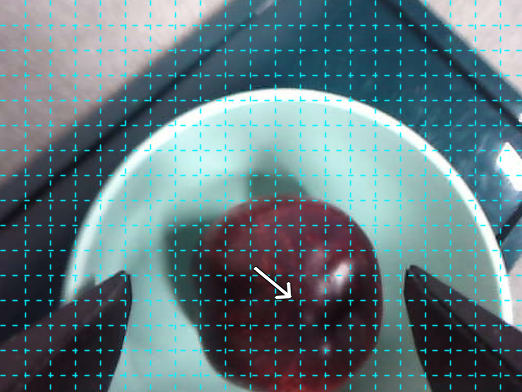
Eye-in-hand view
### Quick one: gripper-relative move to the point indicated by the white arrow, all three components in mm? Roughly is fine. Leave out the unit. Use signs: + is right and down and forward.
[+4, +2, -4]

